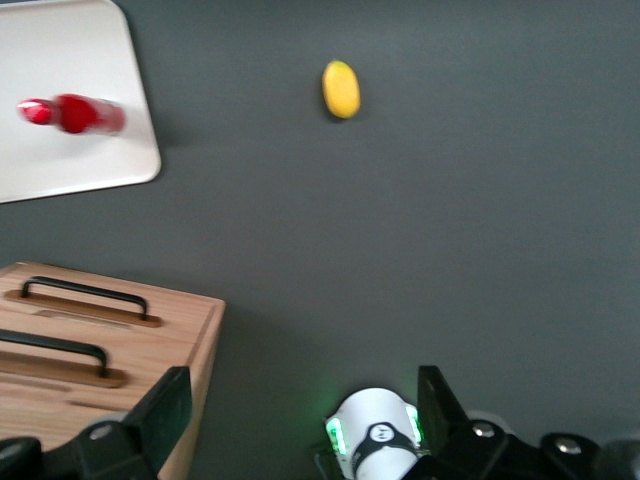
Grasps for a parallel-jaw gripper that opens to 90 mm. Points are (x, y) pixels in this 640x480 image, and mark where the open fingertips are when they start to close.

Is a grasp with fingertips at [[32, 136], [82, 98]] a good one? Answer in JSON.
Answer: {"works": true}

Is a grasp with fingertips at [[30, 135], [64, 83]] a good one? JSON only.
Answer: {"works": true}

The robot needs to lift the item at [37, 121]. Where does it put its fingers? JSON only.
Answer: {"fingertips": [[31, 84], [83, 136]]}

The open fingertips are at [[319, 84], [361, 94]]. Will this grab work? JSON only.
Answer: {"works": true}

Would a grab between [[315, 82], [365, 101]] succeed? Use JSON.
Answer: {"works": true}

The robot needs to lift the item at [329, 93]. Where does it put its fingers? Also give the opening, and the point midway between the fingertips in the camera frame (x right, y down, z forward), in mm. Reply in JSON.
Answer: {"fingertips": [[317, 95], [361, 87]], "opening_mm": 70, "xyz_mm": [24, -235, 606]}

